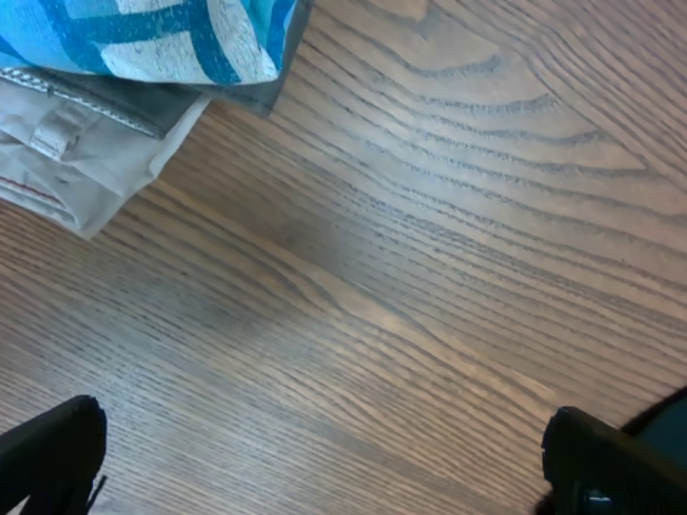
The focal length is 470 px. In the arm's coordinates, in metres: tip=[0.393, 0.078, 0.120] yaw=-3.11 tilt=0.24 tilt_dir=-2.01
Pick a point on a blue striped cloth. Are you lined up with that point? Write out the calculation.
Blue striped cloth: pixel (126, 35)
Spot straight below the gripper: (296, 266)
Gap right in the image: about -0.045 m
Gap up in the image: about 0.081 m
Image right, in the arm's axes = (cos(yaw), sin(yaw)) = (cos(-3.11), sin(-3.11)) = (-1.000, -0.032)
Image up, in the arm's axes = (-sin(yaw), cos(yaw)) = (0.032, -1.000)
Move = gap right * image right + gap up * image up = -0.045 * (-1.000, -0.032) + 0.081 * (0.032, -1.000) = (0.048, -0.080) m
New position = tip + move = (0.393, 0.078) + (0.048, -0.080) = (0.441, -0.002) m
Length of the move = sqrt(0.048^2 + (-0.080)^2) = 0.093 m
Lined up (within 0.02 m)? 0.093 >= 0.02, so no
